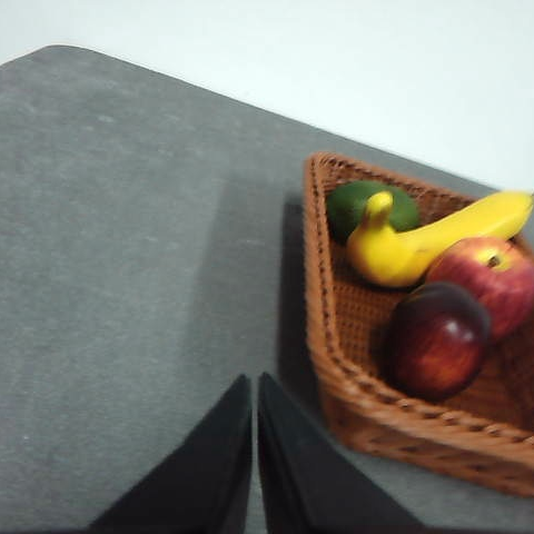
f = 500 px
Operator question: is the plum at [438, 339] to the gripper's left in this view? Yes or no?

no

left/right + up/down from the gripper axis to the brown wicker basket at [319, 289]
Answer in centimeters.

3.3 right, 3.4 down

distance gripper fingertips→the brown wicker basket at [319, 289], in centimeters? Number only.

14.9

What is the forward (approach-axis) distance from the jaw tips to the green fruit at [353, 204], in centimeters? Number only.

28.9

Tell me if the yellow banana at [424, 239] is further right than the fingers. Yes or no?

yes

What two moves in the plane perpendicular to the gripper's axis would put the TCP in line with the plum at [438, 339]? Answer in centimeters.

9.8 right, 6.1 down

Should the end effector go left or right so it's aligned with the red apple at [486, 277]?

right

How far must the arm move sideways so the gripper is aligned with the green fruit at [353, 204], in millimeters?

77 right

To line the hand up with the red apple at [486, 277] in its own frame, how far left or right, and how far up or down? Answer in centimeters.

14.7 right, 4.9 down

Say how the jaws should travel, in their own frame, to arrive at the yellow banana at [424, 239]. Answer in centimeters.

12.4 right, 4.1 down, 25.4 forward

